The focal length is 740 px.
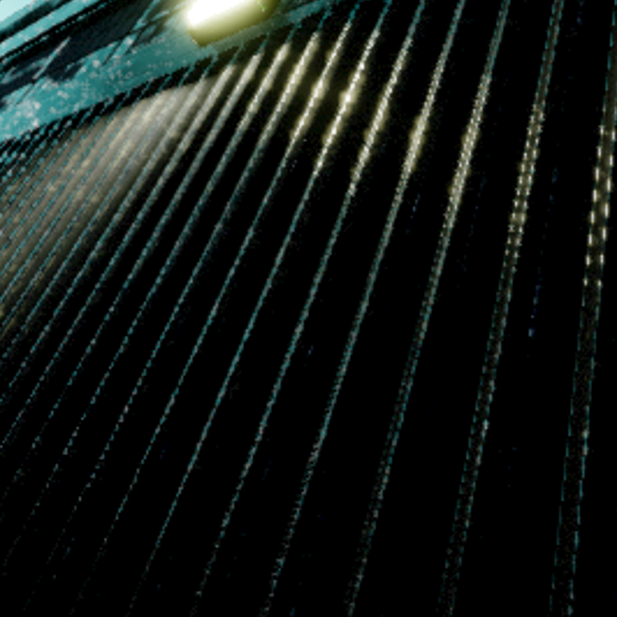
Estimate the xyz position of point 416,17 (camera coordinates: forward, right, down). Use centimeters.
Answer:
(256, 38, -101)

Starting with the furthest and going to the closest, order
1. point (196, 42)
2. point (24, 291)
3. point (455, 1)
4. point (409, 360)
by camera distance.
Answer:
1. point (196, 42)
2. point (24, 291)
3. point (455, 1)
4. point (409, 360)

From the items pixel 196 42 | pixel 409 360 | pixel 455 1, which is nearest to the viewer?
pixel 409 360

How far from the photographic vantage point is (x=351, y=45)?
2.70 m

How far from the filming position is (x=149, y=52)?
407 cm

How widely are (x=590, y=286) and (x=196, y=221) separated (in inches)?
52.4

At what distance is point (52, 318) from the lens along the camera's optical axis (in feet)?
8.65

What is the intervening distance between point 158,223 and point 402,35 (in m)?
1.08

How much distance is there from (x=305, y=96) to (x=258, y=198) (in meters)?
0.51

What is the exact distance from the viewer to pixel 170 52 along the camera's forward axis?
3.85 m

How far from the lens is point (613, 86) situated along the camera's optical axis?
1.84 m

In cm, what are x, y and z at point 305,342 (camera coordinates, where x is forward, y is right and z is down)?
(187, -2, 7)

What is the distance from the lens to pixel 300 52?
9.55 feet

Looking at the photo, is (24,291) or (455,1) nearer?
(455,1)

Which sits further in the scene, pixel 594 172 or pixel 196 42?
pixel 196 42

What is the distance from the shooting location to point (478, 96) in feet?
6.86

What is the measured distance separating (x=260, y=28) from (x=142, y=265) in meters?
1.44

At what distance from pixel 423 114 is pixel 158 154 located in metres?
1.29

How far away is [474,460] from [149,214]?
1646 millimetres

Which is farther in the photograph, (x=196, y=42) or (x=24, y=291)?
(x=196, y=42)

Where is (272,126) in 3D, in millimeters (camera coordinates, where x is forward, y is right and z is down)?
(2639, -124, -652)

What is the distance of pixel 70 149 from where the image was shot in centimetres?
373

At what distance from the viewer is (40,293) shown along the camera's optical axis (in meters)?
2.82
